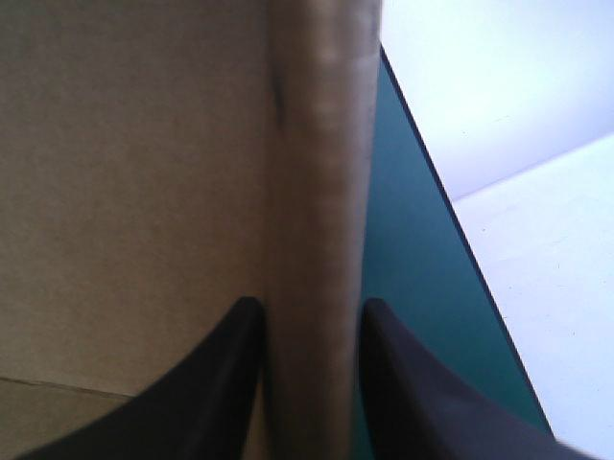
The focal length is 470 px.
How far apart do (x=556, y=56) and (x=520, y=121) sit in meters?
0.034

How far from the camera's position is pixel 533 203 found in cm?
23.1

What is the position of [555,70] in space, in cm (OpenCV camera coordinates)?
(11.8, -6.5, 22.5)

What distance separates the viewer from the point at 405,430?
77 mm

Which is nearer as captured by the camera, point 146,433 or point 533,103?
point 146,433

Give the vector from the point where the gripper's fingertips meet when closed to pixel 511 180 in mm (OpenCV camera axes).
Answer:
(98, -45, 108)

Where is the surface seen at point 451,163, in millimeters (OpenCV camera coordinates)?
(70, -21, 229)

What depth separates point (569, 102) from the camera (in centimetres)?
22.6

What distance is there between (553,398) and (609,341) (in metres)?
0.039

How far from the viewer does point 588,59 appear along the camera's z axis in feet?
0.736

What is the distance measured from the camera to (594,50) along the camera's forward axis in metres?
0.224

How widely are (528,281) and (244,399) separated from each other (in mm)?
183

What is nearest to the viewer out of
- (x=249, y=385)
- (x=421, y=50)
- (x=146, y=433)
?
(x=146, y=433)

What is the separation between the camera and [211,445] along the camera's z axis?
6.6 centimetres

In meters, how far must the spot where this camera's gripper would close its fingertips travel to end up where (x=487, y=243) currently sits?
0.141

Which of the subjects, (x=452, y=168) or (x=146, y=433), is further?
(x=452, y=168)

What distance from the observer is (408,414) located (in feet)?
0.245

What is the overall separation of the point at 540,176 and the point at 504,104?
39 mm

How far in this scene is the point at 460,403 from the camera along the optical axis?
7.5 cm

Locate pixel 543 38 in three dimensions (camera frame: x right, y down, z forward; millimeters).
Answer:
(111, -79, 224)

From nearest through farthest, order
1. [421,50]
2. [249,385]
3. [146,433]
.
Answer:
[146,433] → [249,385] → [421,50]

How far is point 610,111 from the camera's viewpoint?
226mm

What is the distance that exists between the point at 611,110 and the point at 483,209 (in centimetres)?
7.5

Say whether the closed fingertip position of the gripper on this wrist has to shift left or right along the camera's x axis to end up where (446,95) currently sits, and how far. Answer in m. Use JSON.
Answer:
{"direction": "right", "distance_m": 0.066}

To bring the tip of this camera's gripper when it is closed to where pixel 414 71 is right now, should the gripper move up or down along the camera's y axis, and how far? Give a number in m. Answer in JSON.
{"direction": "up", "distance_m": 0.097}

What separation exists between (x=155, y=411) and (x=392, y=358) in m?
0.043
